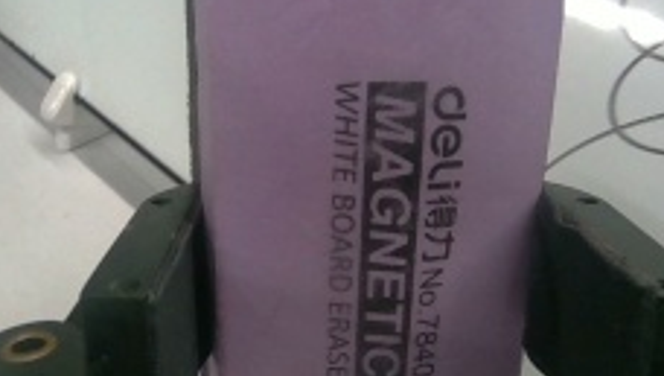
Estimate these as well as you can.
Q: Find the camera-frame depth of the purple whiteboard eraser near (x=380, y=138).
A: 83 mm
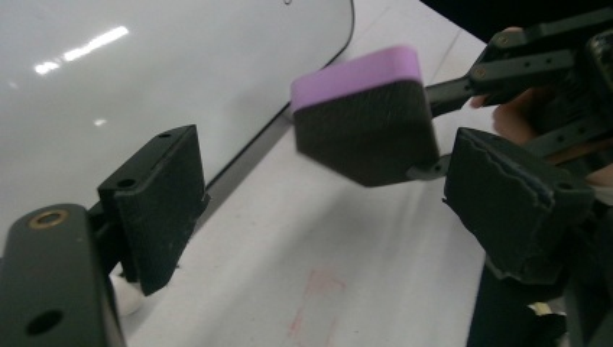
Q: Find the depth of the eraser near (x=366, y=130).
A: 135 mm
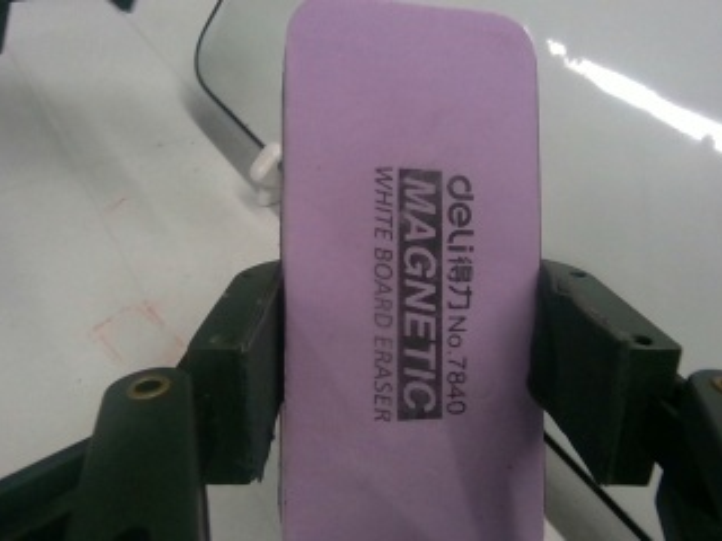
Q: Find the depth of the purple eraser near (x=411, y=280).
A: 92 mm
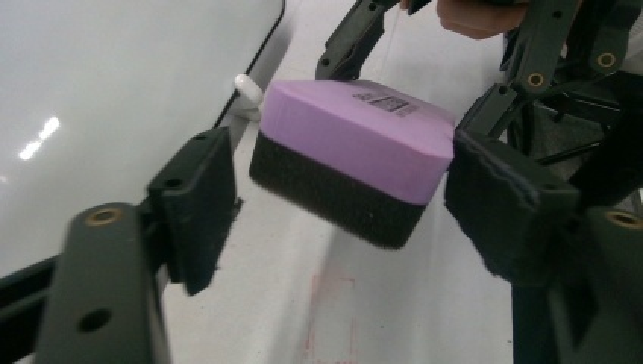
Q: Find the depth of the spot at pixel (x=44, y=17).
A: 133 mm
